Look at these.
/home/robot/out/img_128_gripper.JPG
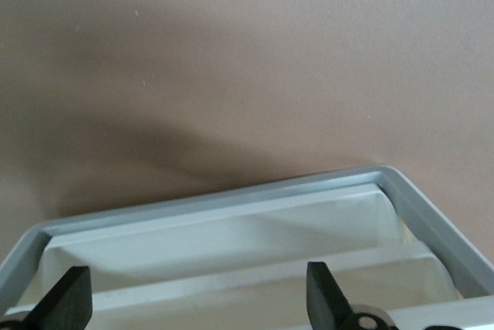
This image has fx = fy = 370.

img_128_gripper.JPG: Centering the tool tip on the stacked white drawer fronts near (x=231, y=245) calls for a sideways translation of 15 mm to the right.
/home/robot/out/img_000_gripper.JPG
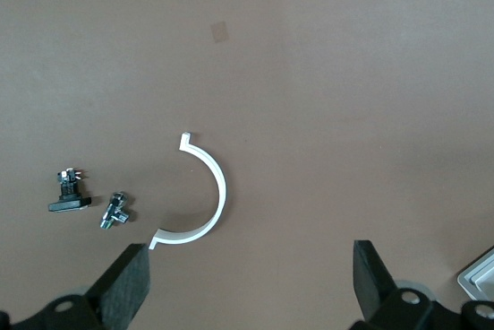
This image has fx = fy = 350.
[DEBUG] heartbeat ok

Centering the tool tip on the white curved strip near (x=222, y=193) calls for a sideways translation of 73 mm to the left.
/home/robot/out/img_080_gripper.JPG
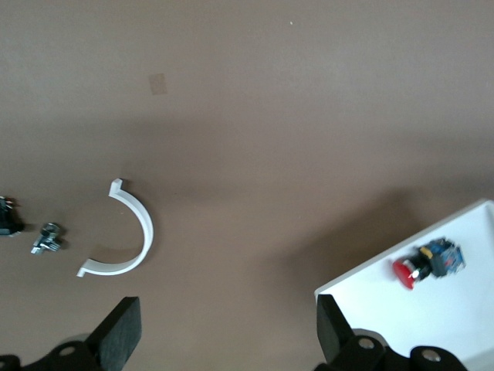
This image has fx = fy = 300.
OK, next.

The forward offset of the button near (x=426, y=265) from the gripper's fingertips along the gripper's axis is 226 mm.
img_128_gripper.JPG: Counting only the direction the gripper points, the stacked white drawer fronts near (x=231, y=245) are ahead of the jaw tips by 99 mm.
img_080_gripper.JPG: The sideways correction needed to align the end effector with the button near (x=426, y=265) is 245 mm to the right.
